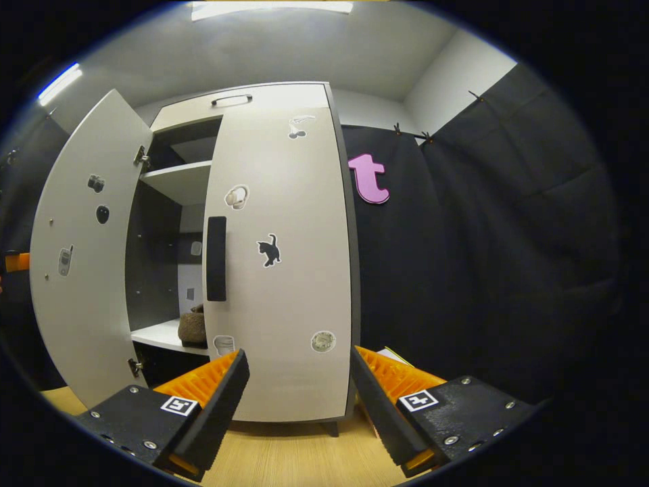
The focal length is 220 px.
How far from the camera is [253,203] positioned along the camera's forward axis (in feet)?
1.158

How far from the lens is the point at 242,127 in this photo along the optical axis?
1.285 ft

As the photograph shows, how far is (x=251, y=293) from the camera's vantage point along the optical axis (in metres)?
0.322

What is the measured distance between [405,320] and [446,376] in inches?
17.24

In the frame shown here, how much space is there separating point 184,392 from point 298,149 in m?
0.437

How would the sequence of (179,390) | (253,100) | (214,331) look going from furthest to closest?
(253,100) > (214,331) > (179,390)

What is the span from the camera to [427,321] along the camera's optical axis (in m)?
0.790

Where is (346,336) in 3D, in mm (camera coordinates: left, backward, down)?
(-41, -331, 174)

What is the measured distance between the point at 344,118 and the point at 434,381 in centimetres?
180.5

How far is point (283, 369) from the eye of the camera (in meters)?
0.304

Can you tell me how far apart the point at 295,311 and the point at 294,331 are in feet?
0.124

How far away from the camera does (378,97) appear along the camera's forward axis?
5.083ft

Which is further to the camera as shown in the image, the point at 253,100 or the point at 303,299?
the point at 253,100

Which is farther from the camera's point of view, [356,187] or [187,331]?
[356,187]

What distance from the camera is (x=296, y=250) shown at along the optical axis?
0.346 metres

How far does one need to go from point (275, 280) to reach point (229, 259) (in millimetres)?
86

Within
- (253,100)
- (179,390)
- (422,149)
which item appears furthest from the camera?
(422,149)

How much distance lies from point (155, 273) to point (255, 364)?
1.377 feet

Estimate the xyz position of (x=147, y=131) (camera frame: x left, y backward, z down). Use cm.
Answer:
(44.4, -34.8, -34.5)

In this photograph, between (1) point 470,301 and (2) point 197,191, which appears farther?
(1) point 470,301

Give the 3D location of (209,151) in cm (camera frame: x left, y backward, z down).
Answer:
(35.5, -56.7, -34.0)

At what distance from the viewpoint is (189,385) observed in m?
0.075

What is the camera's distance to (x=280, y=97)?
437 millimetres
